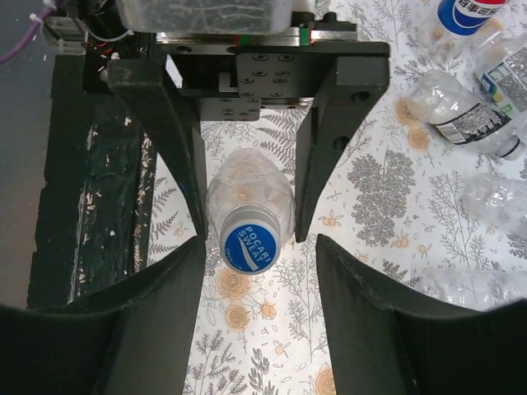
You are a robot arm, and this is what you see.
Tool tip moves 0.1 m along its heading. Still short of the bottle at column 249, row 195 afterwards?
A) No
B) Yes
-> A
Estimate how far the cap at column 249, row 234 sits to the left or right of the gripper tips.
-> 0.005 m to the left
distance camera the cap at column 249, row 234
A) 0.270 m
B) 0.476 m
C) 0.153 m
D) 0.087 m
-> C
